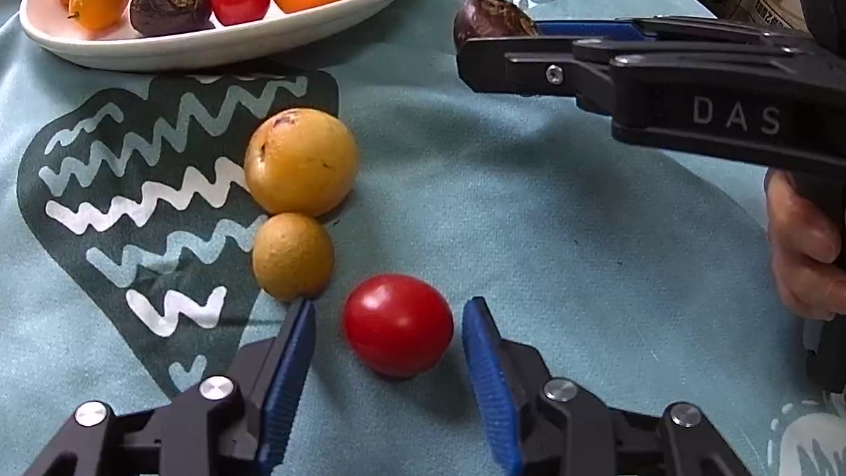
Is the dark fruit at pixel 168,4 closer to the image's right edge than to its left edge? no
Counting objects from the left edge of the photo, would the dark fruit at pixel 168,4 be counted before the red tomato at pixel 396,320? yes
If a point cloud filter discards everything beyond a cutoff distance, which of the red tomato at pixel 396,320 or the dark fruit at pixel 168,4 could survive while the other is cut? the red tomato
